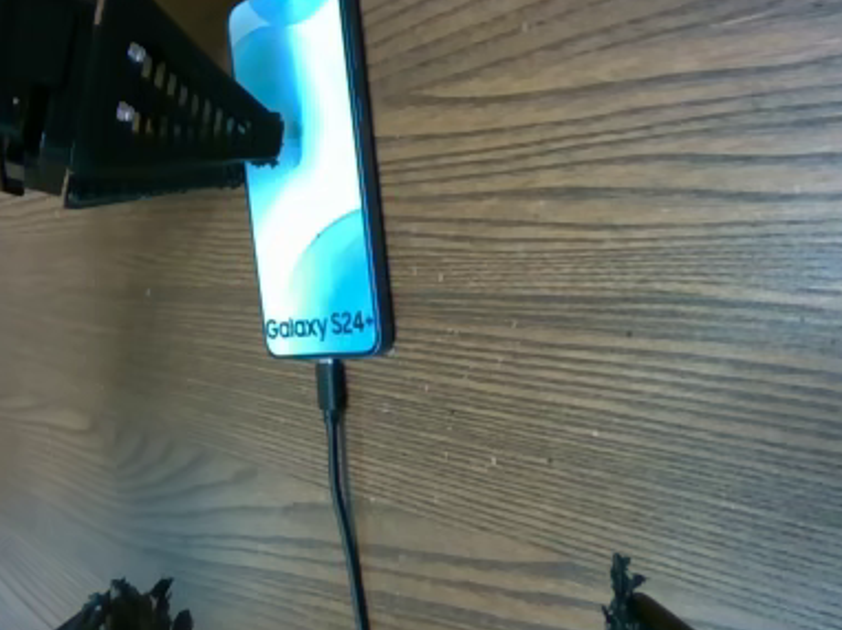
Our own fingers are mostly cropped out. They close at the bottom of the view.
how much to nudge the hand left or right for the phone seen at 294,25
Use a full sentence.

The left-right offset of the phone seen at 294,25 with respect to the end effector is 1.6 in to the left.

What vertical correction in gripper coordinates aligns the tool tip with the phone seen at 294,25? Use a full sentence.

The up/down move of the end effector in its own frame that lines it up with the phone seen at 294,25 is 3.0 in up.

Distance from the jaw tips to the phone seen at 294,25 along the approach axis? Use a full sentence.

The approach-axis offset between the TCP and the phone seen at 294,25 is 9.7 in.

